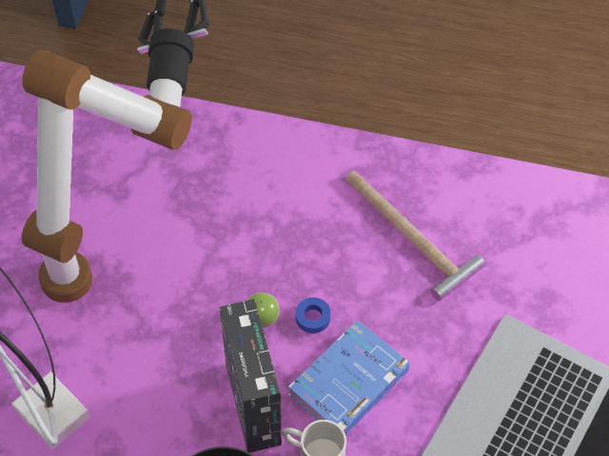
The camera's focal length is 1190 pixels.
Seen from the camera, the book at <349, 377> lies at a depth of 6.5 feet.
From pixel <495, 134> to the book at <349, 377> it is 4.2 feet.
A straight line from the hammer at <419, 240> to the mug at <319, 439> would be 1.4 feet long.
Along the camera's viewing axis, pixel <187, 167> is 7.4 feet out.
